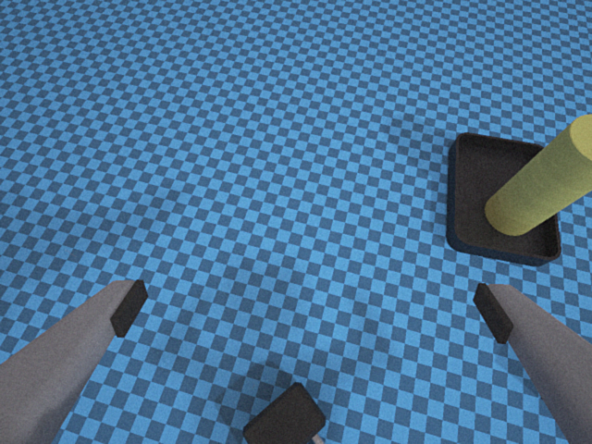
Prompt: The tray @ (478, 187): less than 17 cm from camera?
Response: no

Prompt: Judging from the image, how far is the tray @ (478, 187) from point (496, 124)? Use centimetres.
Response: 7.3 cm

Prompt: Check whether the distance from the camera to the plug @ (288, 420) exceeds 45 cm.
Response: no

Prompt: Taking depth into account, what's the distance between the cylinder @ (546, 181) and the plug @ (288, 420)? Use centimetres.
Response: 19.8 cm

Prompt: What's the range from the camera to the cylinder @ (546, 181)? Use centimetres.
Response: 19.9 cm

